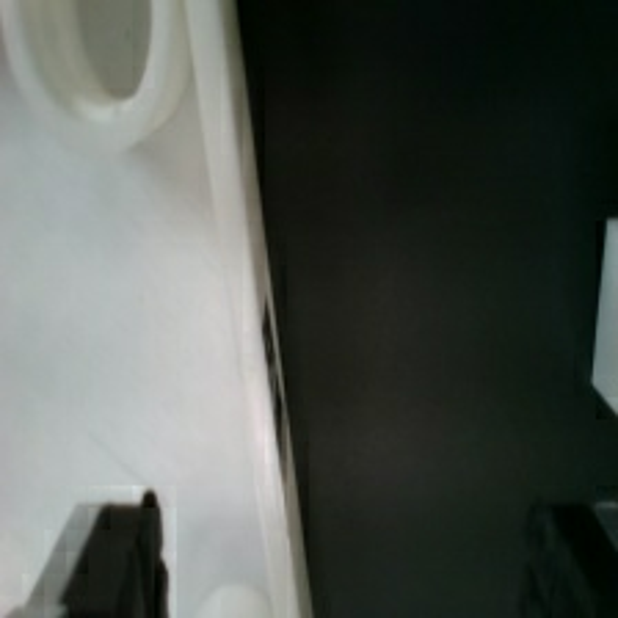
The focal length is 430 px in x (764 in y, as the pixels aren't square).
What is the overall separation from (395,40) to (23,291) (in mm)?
106

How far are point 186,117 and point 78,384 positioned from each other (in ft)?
0.174

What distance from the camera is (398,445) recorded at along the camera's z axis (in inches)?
5.35

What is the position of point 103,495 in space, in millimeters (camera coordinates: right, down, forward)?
(-62, 32, 130)

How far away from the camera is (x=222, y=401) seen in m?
0.126

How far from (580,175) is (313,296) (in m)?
0.078

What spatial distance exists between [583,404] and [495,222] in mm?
46

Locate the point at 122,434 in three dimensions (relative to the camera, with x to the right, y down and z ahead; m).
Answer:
(-0.055, 0.021, 0.126)

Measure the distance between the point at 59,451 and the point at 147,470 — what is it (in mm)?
25

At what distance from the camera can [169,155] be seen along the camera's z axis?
11.3 centimetres

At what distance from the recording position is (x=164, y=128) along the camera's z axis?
11.2 centimetres

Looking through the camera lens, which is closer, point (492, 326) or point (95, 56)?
point (95, 56)

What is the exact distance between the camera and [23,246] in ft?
0.379

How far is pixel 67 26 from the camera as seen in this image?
0.349 feet

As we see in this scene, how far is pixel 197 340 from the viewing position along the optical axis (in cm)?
12.3

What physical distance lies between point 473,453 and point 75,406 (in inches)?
4.68

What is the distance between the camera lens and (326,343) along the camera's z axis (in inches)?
5.05

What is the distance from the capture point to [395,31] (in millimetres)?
113

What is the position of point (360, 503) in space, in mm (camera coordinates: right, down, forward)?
(15, 36, 139)

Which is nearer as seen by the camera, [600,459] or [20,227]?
[20,227]
